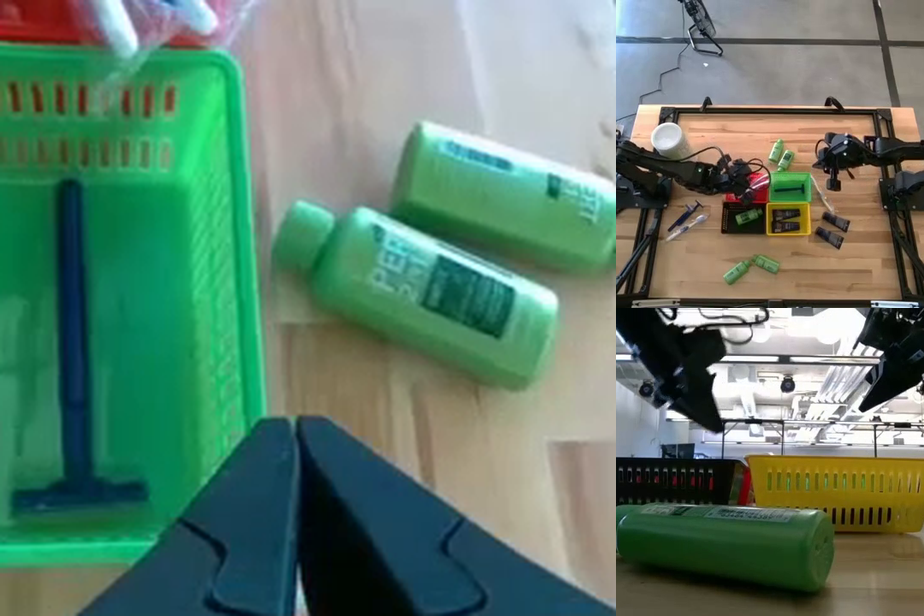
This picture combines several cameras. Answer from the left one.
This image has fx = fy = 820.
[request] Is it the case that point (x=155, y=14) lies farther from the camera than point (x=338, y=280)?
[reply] no
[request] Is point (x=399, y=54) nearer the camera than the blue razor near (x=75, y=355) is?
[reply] no
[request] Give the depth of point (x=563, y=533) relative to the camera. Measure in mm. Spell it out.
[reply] two hundred eighty-two millimetres
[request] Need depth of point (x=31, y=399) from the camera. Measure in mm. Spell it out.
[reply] two hundred fifty-six millimetres
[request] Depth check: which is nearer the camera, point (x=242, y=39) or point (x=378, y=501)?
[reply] point (x=378, y=501)
